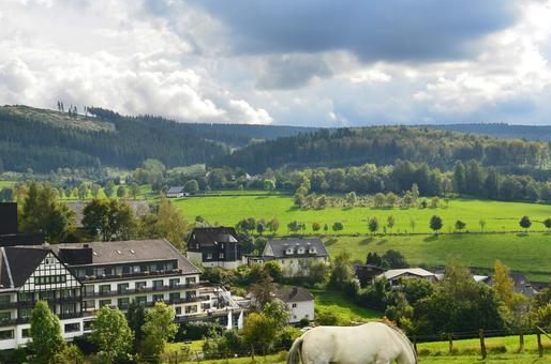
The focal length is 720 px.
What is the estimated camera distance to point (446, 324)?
6864 cm

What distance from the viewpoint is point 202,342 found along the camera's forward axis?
74.1m

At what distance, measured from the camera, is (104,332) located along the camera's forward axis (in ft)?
183

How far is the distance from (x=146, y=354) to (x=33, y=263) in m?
19.6

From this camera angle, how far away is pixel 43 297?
7509 centimetres

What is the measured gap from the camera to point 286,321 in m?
79.4

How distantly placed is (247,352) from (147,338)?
38.4ft

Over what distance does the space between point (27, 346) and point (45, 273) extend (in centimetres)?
1365

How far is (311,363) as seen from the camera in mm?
19201

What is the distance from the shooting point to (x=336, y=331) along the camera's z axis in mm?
19937

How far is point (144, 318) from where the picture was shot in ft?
249

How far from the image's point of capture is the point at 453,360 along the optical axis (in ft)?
112

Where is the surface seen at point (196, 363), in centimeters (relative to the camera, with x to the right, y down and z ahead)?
(-489, 1131, 4376)

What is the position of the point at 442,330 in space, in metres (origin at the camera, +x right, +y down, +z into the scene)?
(15.02, 13.70, 67.84)

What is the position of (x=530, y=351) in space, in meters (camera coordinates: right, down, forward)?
(11.61, 7.93, 34.81)
